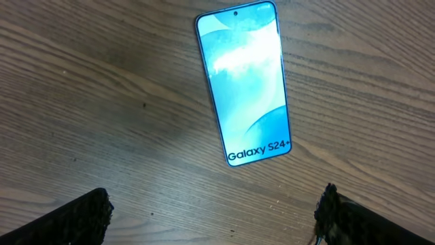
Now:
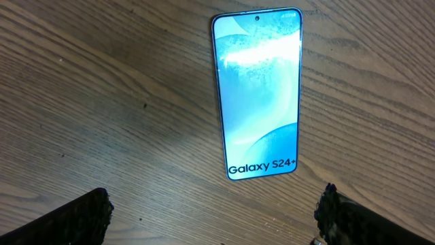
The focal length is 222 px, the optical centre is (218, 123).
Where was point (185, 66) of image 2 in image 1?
[177, 64]
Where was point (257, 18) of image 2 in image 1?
[235, 13]
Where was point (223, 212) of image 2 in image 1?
[228, 199]
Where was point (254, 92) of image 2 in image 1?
[242, 81]
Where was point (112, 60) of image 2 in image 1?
[110, 67]
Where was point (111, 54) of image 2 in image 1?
[109, 62]
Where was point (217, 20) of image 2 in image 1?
[199, 20]
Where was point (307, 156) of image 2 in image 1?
[300, 136]
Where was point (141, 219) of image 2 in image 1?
[152, 214]
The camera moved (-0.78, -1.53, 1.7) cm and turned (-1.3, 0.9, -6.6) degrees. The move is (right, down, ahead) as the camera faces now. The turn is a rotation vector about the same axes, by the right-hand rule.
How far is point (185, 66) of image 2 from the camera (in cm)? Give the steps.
Same point in image 1: (177, 64)
Lens distortion: small
With the camera's turn undone = (177, 64) rotated by (1.3, -0.9, 6.6) degrees = (181, 54)
Parallax in y = 54 - 66 = -12 px
Pixels from centre = 54 - 123 = -69 px
Depth = (focal length * move down - pixels from centre * move ahead) / parallax = (222 * (-1.53) - (-69) * 1.7) / (-12) = (-339.66 - (-117.3)) / (-12) = -222.36 / (-12) = 18.5 cm
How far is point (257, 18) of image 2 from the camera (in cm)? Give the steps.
Same point in image 1: (235, 13)
Lens distortion: small
With the camera's turn undone = (235, 13) rotated by (1.3, -0.9, 6.6) degrees = (245, 9)
Parallax in x = 245 - 257 = -12 px
Pixels from centre = 245 - 218 = 27 px
Depth = (focal length * move right - pixels from centre * move ahead) / parallax = (222 * (-0.78) - 27 * 1.7) / (-12) = (-173.16 - 45.9) / (-12) = -219.06 / (-12) = 18.3 cm
